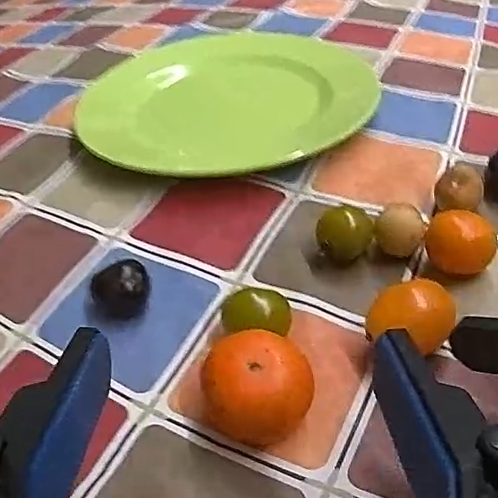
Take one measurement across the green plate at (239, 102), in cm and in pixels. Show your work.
Physical size ≈ 21.3 cm
Opposite edges: (74, 120), (378, 88)
Size in the image = sqrt((378 - 74)^2 + (120 - 88)^2) = 306 px
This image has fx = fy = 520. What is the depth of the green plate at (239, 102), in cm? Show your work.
Depth = focal length * physical size / size in the image = 520 * 21.3 / 306 = 36.2 cm
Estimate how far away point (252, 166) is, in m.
0.28
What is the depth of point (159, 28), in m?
0.55
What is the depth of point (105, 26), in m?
0.58
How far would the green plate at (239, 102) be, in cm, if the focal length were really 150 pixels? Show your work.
Depth = focal length * physical size / size in the image = 150 * 21.3 / 306 = 10.4 cm
